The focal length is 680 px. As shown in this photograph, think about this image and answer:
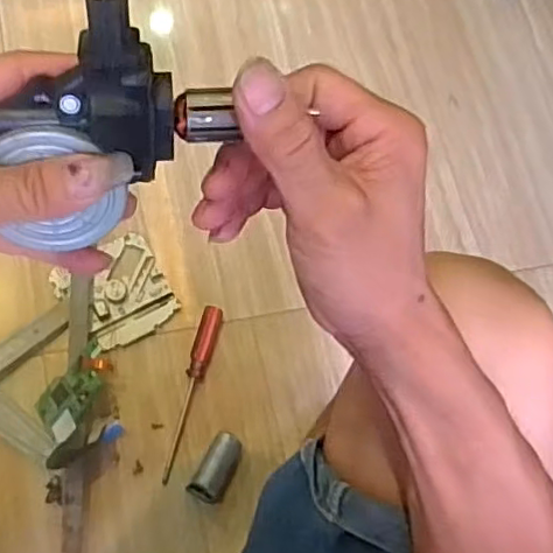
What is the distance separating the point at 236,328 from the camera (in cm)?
78.2

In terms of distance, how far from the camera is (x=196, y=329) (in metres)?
0.779

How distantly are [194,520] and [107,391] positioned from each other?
0.162 metres

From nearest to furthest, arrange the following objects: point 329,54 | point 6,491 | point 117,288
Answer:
point 6,491 < point 117,288 < point 329,54

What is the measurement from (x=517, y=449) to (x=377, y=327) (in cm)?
8.3

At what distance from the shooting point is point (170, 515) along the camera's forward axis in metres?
0.727

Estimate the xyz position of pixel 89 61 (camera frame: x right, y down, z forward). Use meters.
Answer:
(-0.068, -0.078, 0.233)

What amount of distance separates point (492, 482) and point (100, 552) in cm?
49.8

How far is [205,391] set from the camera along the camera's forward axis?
0.766m

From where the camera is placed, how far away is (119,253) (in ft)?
2.543

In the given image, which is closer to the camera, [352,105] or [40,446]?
[352,105]

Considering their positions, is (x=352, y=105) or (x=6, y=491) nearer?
(x=352, y=105)

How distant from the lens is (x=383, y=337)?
297mm

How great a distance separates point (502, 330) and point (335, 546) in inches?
6.02

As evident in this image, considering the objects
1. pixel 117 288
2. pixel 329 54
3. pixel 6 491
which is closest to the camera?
pixel 6 491

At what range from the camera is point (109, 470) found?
0.720m

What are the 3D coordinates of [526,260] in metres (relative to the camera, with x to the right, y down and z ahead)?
(0.292, -0.023, 0.883)

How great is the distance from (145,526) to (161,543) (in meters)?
0.024

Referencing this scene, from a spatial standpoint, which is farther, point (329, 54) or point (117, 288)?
point (329, 54)

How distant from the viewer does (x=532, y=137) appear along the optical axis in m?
0.931

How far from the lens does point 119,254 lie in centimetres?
77.5

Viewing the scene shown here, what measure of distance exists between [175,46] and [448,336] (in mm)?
690

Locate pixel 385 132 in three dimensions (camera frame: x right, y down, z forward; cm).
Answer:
(4.2, -5.8, 27.9)
